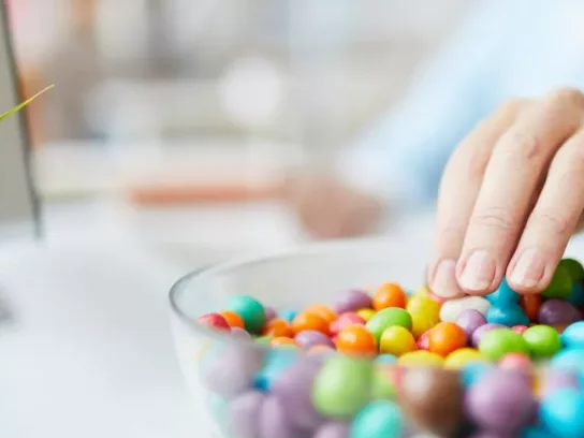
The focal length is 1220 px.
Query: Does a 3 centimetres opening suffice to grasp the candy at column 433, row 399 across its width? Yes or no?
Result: yes
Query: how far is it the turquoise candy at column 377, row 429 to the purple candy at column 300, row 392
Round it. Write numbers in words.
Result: two centimetres
